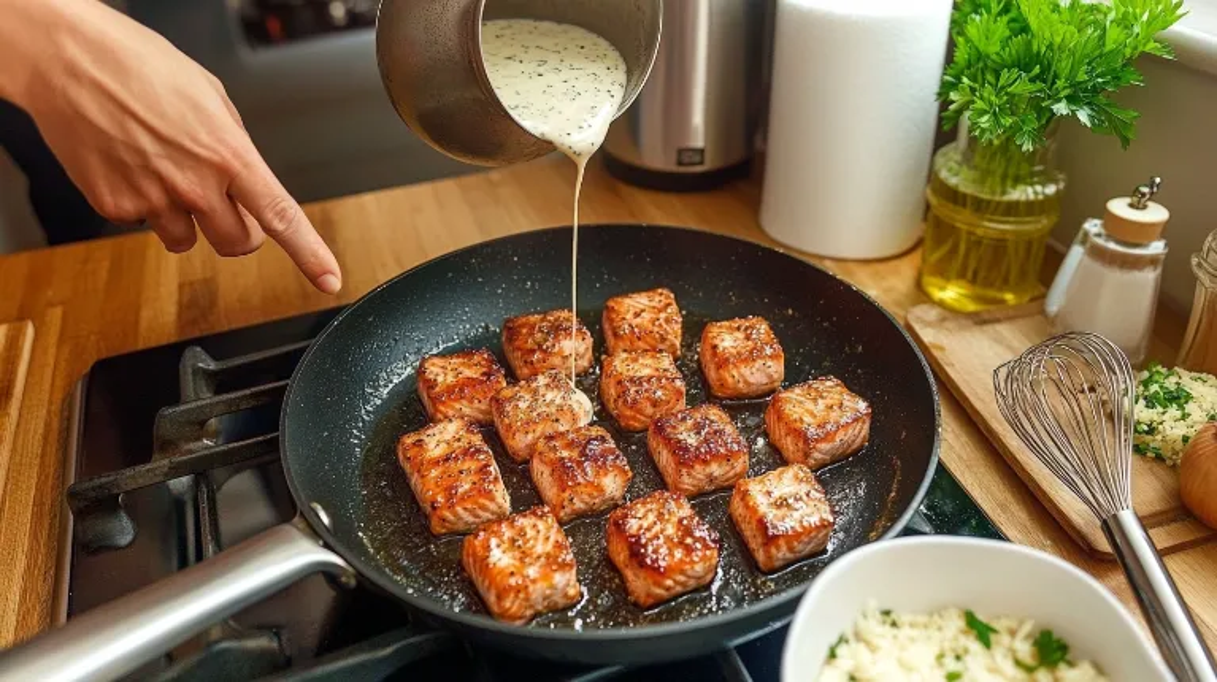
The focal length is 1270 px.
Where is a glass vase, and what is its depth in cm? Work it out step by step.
Position in the image: (989, 222)
Opposite edges: (962, 311), (1013, 143)
Apparent size = sqrt((1013 - 962)^2 + (311 - 143)^2) = 176 px
Real size ≈ 12.9 cm
Distance = focal length * real size / apparent size = 1270 * 12.9 / 176 = 93.1 cm
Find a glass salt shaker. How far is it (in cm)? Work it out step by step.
Position in the image: (1114, 273)
Opposite edges: (1094, 332), (1152, 178)
Apparent size = sqrt((1152 - 1094)^2 + (332 - 178)^2) = 165 px
Real size ≈ 11.1 cm
Distance = focal length * real size / apparent size = 1270 * 11.1 / 165 = 85.4 cm
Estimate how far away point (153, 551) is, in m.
0.764
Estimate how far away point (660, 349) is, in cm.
92.0
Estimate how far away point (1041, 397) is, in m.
0.810
